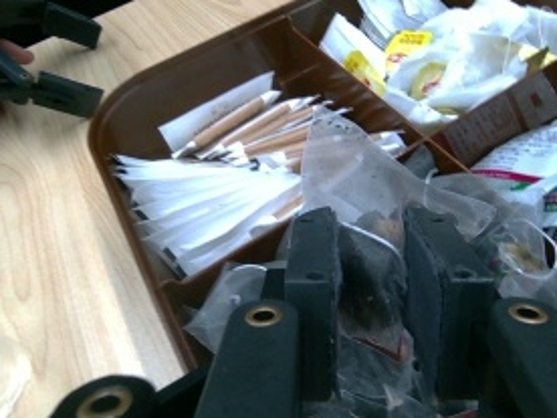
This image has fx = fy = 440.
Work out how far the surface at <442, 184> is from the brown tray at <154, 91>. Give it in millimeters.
Somewhere around 160 millimeters.

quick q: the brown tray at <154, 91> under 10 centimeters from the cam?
No

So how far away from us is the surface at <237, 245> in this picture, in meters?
The camera is 0.177 meters from the surface at <237, 245>.

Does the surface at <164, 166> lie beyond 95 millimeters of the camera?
Yes

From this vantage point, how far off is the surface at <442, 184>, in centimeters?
Looks like 16.4 centimeters.

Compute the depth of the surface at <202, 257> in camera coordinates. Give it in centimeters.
It's about 17.8 centimeters away.

